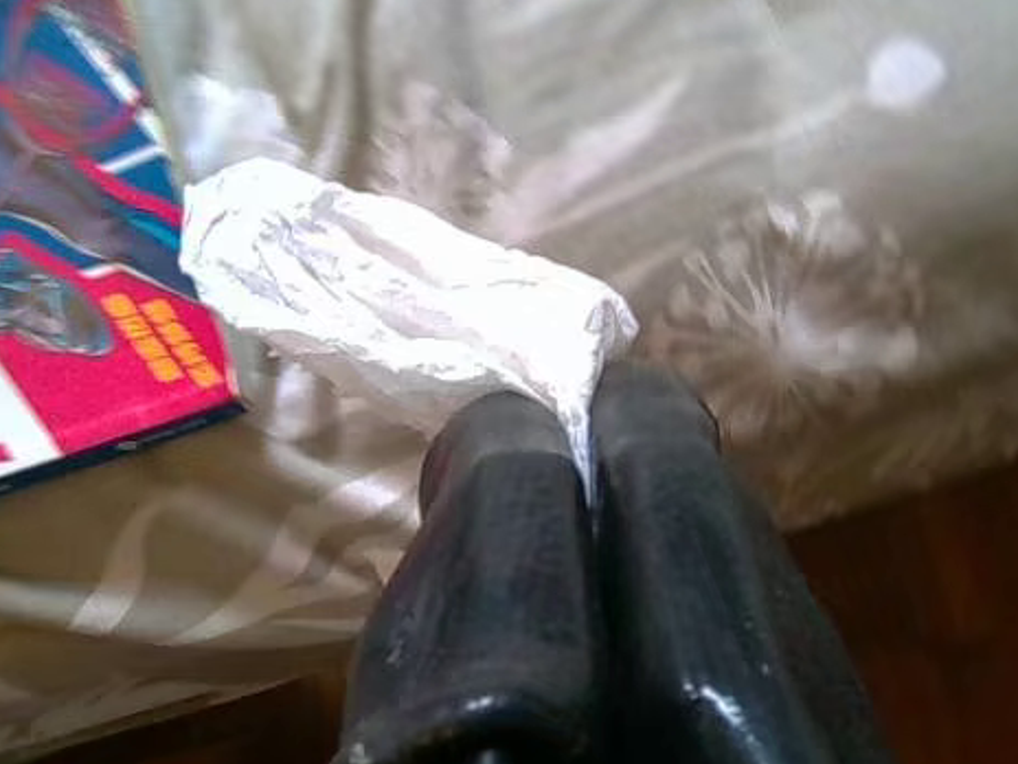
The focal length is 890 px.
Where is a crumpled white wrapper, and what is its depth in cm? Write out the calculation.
Position in the image: (393, 308)
Edges: (361, 397), (432, 214)
Size in pixels = √((432 − 361)² + (397 − 214)²) = 196 px
Physical size ≈ 2.4 cm
Distance from the camera = focal length × physical size / size in pixels = 890 × 2.4 / 196 = 10.9 cm
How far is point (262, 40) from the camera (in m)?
0.244
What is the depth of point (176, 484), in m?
0.262
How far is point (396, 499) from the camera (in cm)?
27.8
